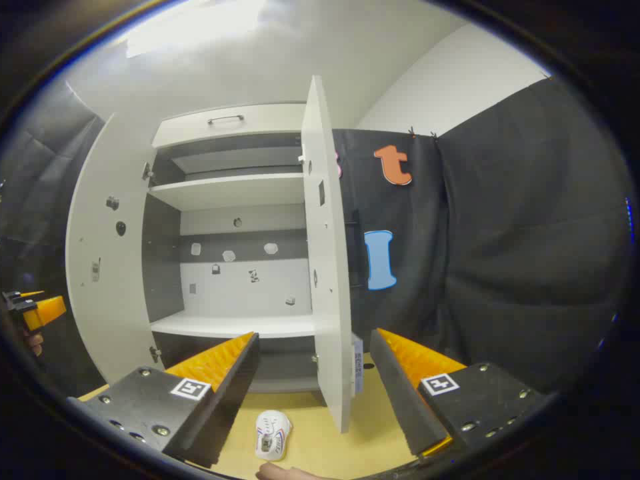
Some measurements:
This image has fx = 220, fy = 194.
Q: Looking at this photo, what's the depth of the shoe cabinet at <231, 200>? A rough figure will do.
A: Estimated at 69 cm.
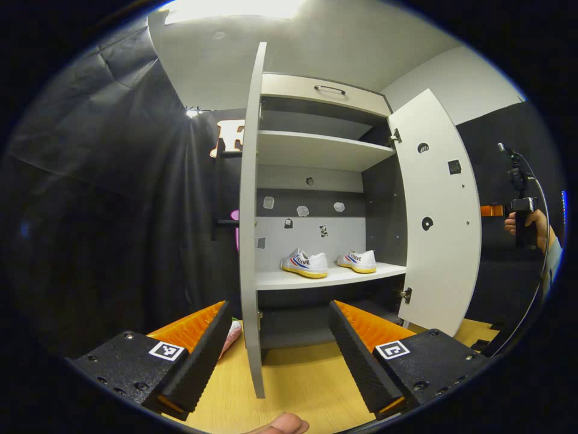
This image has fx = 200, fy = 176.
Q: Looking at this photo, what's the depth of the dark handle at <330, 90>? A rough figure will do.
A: Estimated at 53 cm.
